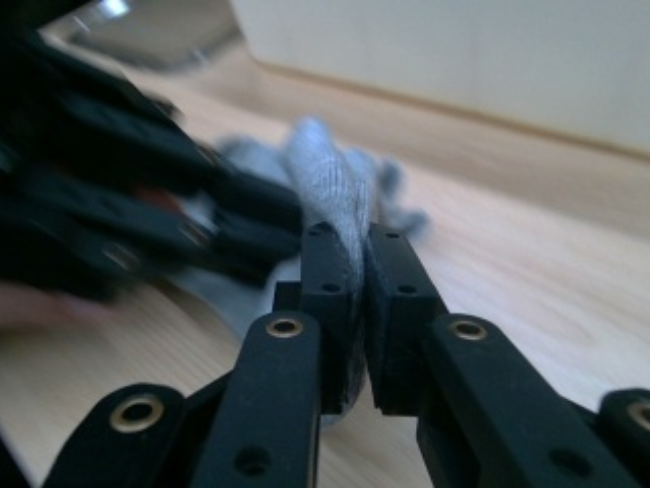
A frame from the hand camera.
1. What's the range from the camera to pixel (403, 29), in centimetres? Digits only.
19.8
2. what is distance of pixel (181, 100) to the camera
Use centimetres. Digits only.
28.2
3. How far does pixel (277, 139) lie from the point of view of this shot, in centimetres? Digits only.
23.5
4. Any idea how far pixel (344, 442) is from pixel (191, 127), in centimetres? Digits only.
20.2
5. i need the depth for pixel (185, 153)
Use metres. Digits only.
0.146
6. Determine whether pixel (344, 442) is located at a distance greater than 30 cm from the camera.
Nope
